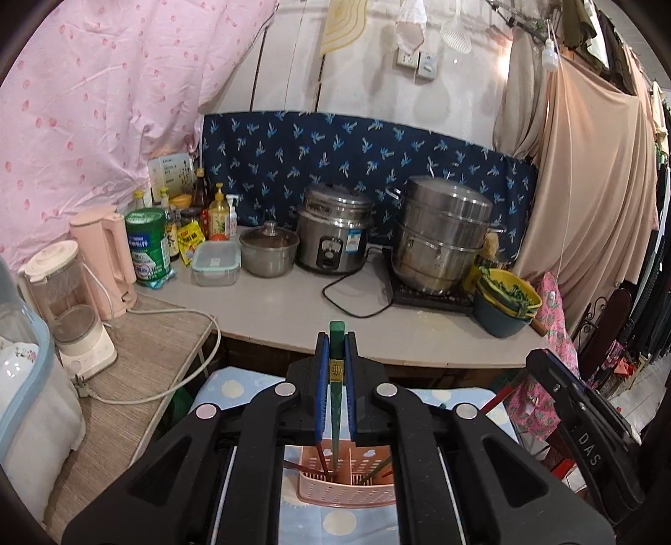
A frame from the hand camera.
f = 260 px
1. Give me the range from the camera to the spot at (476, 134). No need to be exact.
Somewhere near 93 cm.
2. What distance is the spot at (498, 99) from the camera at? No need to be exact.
It's about 83 cm away.
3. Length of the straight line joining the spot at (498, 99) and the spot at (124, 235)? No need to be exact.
Roughly 147 cm.
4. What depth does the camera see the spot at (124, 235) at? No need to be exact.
Around 39 cm.
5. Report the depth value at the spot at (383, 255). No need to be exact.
103 cm from the camera.
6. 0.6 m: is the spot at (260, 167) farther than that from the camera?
yep
